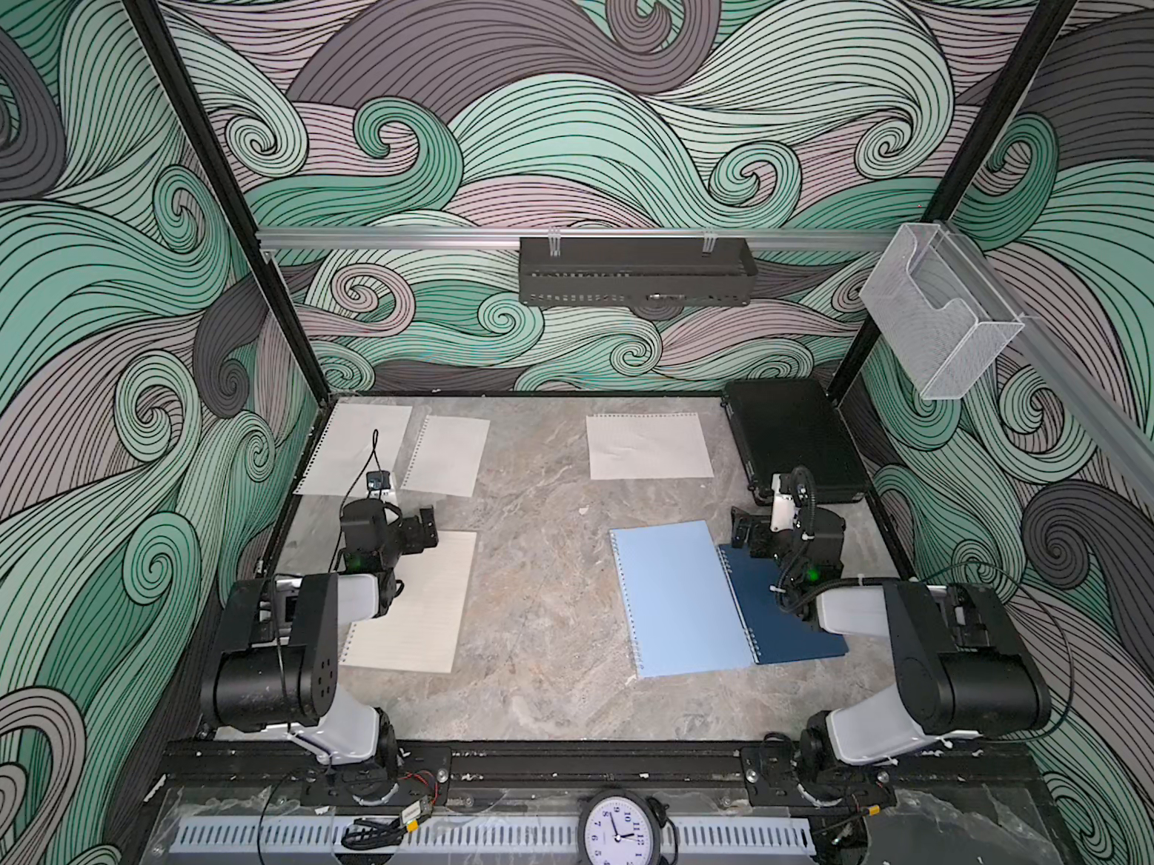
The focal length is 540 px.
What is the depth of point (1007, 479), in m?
0.813
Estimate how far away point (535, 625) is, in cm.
89.4
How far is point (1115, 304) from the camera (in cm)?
65.4
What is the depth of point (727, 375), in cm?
124.5
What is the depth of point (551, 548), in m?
0.986
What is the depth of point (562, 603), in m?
0.919
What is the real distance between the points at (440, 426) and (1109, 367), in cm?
107.2
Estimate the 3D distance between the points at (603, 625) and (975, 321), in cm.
70.3
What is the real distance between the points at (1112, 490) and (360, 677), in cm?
104.6
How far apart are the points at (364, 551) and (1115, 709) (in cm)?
96.7
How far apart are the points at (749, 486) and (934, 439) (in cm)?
32.4
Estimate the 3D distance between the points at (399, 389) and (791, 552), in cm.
91.0
